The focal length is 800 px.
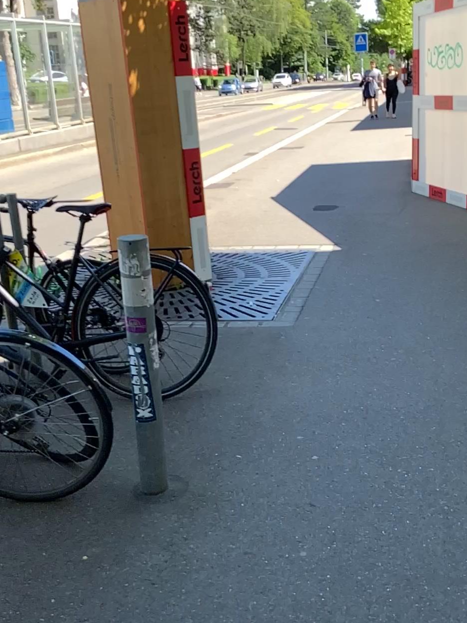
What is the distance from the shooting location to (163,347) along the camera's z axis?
447 centimetres

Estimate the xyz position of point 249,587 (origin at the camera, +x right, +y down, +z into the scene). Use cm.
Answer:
(5, 81, 236)

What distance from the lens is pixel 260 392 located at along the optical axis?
3.80m

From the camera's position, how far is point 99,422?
2871 mm

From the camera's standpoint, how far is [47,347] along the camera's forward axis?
9.18 feet

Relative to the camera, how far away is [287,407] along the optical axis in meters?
3.60

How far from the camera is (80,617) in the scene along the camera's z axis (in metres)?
2.31

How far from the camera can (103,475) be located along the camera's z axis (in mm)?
3138

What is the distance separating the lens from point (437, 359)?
400cm

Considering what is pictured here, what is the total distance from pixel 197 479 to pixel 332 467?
0.51 m

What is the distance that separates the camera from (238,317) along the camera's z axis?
5004 millimetres

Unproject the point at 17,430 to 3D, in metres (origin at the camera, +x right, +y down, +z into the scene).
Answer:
(-0.80, 0.44, 3.03)

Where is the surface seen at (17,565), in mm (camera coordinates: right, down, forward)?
(-687, 809, 2603)
